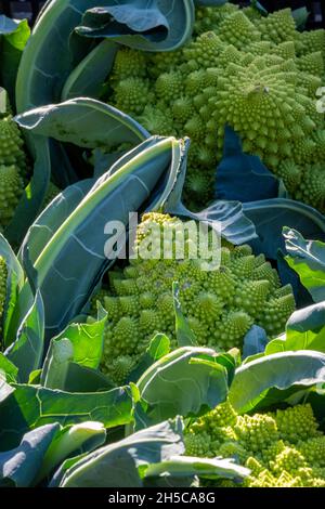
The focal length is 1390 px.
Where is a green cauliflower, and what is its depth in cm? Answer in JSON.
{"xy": [199, 296], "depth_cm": 104.3}
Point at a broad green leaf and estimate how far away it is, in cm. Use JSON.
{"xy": [89, 232], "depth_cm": 107.6}
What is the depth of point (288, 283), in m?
1.103
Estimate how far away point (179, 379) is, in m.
0.915
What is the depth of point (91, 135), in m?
1.168
